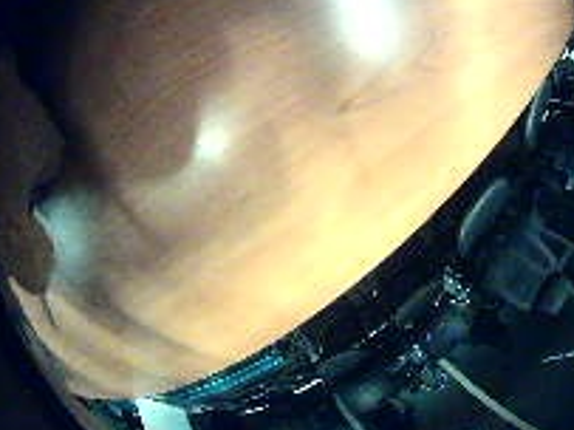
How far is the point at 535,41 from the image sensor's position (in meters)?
0.065

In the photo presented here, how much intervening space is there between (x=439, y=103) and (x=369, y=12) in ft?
0.229

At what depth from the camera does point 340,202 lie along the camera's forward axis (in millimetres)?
107

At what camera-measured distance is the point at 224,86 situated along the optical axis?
0.065m

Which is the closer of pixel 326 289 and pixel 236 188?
pixel 236 188

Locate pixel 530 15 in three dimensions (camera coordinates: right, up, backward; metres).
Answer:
(0.238, 0.200, -0.046)

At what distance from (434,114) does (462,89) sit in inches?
1.31

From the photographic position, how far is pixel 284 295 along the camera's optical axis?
13.6 cm

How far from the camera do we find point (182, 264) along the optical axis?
102 mm

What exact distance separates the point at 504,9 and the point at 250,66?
0.675 ft

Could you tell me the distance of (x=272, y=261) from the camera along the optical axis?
0.116 metres

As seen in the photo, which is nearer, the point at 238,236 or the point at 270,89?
the point at 270,89

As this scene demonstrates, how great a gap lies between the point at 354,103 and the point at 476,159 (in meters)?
0.145

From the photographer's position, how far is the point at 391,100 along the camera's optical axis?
0.081 m

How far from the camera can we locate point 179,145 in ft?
0.240

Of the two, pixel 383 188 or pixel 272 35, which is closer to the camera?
pixel 272 35

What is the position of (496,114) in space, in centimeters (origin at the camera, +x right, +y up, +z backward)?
(17.8, 8.0, -10.7)

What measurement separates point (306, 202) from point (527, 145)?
1500 millimetres

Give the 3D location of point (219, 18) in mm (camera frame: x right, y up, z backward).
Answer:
(-28, 59, -51)

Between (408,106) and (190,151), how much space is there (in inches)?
4.01

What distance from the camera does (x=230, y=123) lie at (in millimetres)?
73
